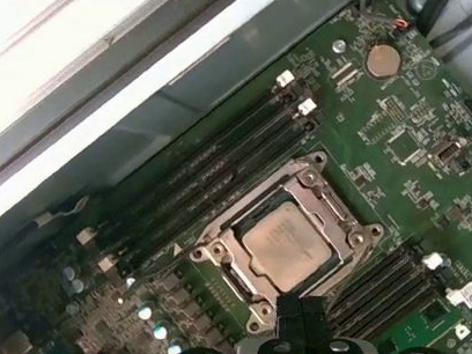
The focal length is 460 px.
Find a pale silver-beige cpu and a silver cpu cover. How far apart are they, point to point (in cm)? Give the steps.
Pale silver-beige cpu: at (282, 245), depth: about 27.0 cm
Silver cpu cover: at (332, 206), depth: about 27.2 cm
Difference across the image: about 3.7 cm
Depth difference = 27.2 - 27.0 = 0.2 cm
Straight-line distance = sqrt(difference across the image^2 + depth difference^2) = sqrt(3.7^2 + 0.2^2) = 3.7 cm
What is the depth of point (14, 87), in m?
0.308
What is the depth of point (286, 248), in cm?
27.0
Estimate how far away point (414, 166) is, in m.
0.279
